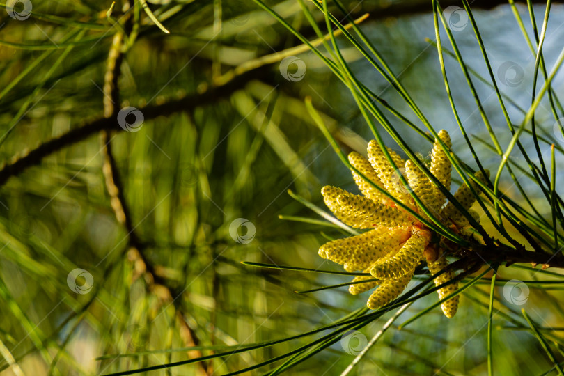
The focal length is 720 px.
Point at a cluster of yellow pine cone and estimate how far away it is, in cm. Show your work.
Pixel: (395, 224)
Edges: (374, 308), (443, 129)
Size in pixels = √((443 - 374)² + (308 - 129)²) = 192 px
True size ≈ 4.3 cm
Depth = focal length × true size / size in pixels = 720 × 4.3 / 192 = 16.1 cm
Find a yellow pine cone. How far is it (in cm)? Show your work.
Pixel: (361, 209)
Edges: (323, 198), (408, 223)
Size in pixels = √((408 - 323)² + (223 - 198)²) = 89 px
True size ≈ 2.0 cm
Depth = focal length × true size / size in pixels = 720 × 2.0 / 89 = 16.2 cm
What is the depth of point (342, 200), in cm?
15.5
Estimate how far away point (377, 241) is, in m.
0.16
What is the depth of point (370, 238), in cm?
16.5
